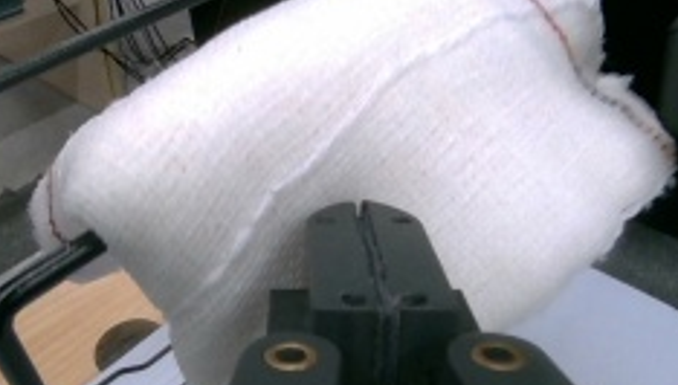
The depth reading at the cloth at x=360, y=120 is 115mm.
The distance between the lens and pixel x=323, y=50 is 115mm.
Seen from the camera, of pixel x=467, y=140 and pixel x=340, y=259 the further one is pixel x=467, y=140.
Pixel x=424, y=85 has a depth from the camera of 121mm.
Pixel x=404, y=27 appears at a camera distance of 122mm.
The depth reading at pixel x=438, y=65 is 123mm.
